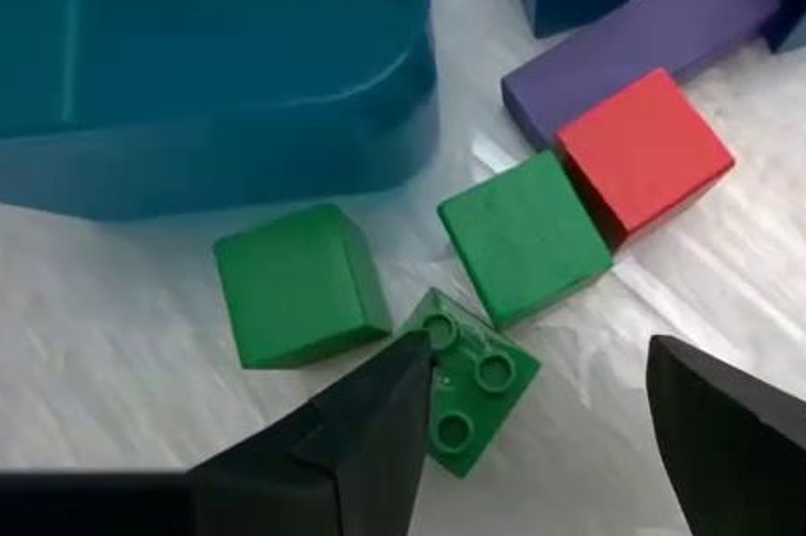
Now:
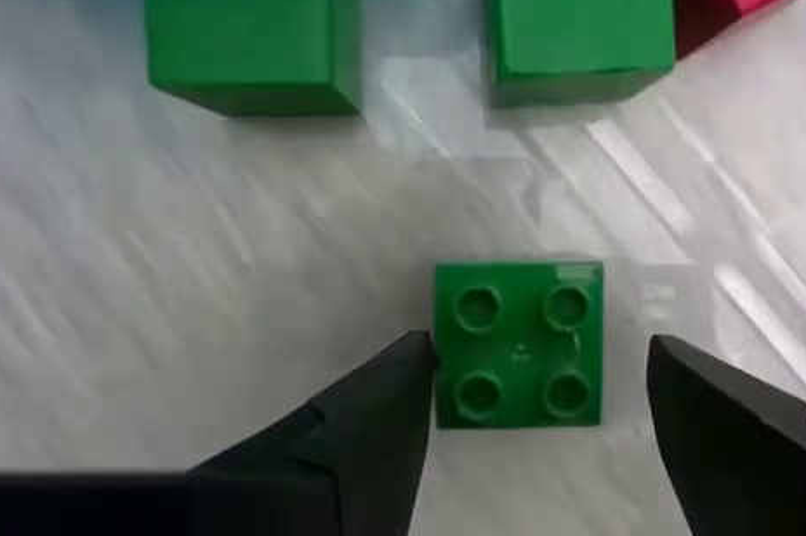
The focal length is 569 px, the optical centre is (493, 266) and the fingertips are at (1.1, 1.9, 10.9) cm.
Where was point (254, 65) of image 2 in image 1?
[310, 322]
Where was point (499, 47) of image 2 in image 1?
[484, 298]
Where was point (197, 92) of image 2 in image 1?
[275, 361]
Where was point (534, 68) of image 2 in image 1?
[514, 307]
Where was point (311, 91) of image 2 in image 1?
[351, 331]
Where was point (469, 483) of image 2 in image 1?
out of view
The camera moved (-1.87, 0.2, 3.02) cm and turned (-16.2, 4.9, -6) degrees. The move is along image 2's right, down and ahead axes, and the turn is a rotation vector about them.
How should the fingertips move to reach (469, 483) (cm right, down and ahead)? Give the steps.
Match in image 1: out of view, so can't triangulate
Depth ≈ 13.2 cm
Right of the camera = (x − centre x) × depth ÷ focal length = (469 − 493) × 13.2 ÷ 569 = -0.6 cm
Down from the camera = (y − centre y) × depth ÷ focal length = (483 − 266) × 13.2 ÷ 569 = 5.0 cm
Offset = (right, down, depth) − fingertips = (-0.6, 5.0, 13.2) − (1.1, 1.9, 10.9) = (-1.7, 3.1, 2.3) cm
Between the fingers? no
